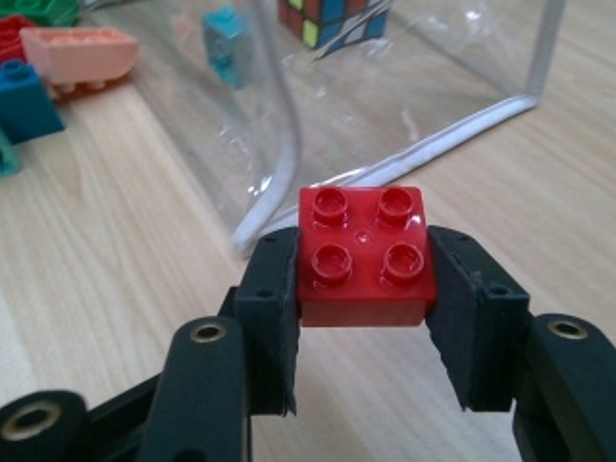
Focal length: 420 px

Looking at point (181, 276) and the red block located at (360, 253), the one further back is point (181, 276).
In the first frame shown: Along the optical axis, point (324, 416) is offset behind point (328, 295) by 4.6 centimetres.
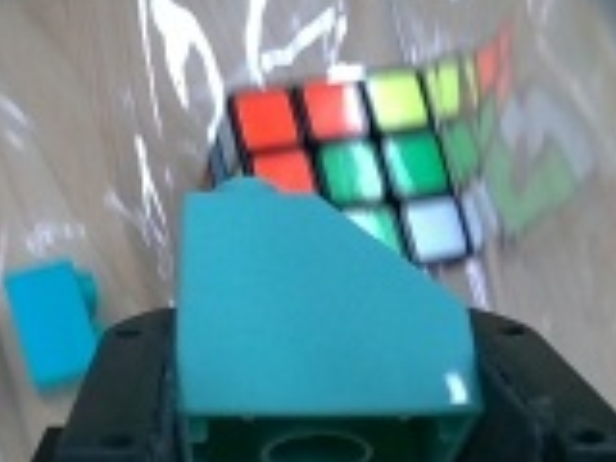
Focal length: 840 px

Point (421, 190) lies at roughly 22.6 centimetres from the camera.
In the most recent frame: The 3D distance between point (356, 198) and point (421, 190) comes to 1.8 centimetres.
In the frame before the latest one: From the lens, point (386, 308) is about 9.4 centimetres away.
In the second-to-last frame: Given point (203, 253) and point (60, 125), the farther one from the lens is point (60, 125).
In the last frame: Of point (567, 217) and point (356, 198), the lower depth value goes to point (356, 198).
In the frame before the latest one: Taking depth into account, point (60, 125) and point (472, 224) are 21.0 centimetres apart.
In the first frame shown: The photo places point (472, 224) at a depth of 19.0 centimetres.
